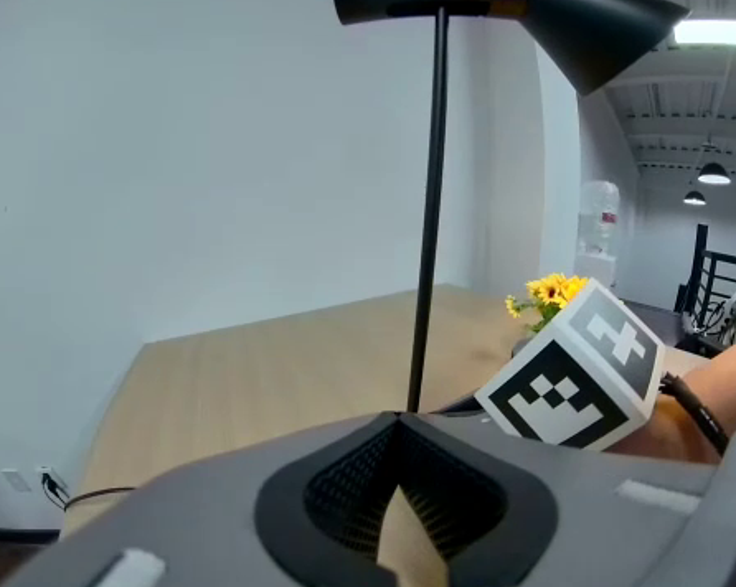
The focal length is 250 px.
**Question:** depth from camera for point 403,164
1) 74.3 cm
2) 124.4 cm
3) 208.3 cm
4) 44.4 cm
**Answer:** 1) 74.3 cm

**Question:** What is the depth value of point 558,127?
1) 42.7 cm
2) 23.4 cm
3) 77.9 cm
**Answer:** 3) 77.9 cm

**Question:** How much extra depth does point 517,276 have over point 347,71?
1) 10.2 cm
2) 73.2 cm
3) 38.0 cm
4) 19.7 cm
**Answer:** 3) 38.0 cm

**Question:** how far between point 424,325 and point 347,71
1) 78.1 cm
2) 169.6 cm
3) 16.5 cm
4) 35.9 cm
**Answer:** 1) 78.1 cm

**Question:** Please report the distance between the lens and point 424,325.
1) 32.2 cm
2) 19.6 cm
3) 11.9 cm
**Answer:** 2) 19.6 cm

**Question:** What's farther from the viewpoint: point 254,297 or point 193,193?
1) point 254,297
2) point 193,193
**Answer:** 1) point 254,297

